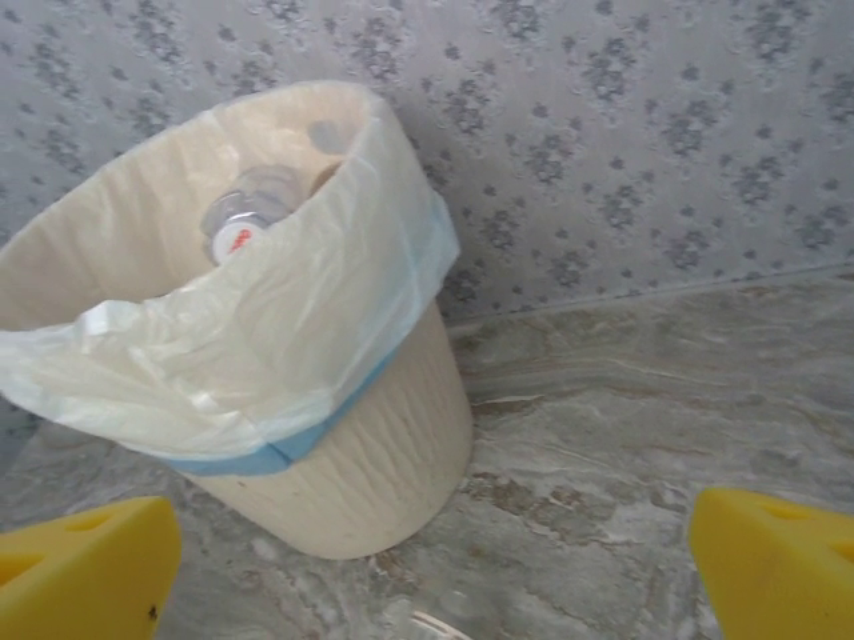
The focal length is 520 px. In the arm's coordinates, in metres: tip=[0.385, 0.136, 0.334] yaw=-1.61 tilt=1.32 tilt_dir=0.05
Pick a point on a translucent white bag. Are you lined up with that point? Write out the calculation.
Translucent white bag: at (220, 370)
Spot straight below the gripper: below the picture
Gap right in the picture ~ -0.114 m
Gap up in the picture ~ 0.114 m
Picture right, in the arm's axes = (cos(yaw), sin(yaw)) = (cos(-1.61), sin(-1.61)) = (-0.039, -0.999)
Picture up, in the arm's axes = (-sin(yaw), cos(yaw)) = (0.999, -0.039)
Move = gap right * picture right + gap up * picture up = -0.114 * (-0.039, -0.999) + 0.114 * (0.999, -0.039) = (0.118, 0.109) m
New position = tip + move = (0.385, 0.136) + (0.118, 0.109) = (0.503, 0.245) m
Length of the move = sqrt(0.118**2 + 0.109**2) = 0.161 m
Lined up (within 0.02 m)? 0.161 >= 0.02, so no
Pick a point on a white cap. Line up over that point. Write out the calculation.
White cap: at (244, 227)
Spot straight below the gripper: below the picture
Gap right in the picture ~ -0.112 m
Gap up in the picture ~ 0.198 m
Picture right, in the arm's axes = (cos(yaw), sin(yaw)) = (cos(-1.61), sin(-1.61)) = (-0.039, -0.999)
Picture up, in the arm's axes = (-sin(yaw), cos(yaw)) = (0.999, -0.039)
Move = gap right * picture right + gap up * picture up = -0.112 * (-0.039, -0.999) + 0.198 * (0.999, -0.039) = (0.202, 0.104) m
New position = tip + move = (0.385, 0.136) + (0.202, 0.104) = (0.587, 0.240) m
Length of the move = sqrt(0.202**2 + 0.104**2) = 0.227 m
Lined up to begin with (within 0.02 m)? 0.227 >= 0.02, so no
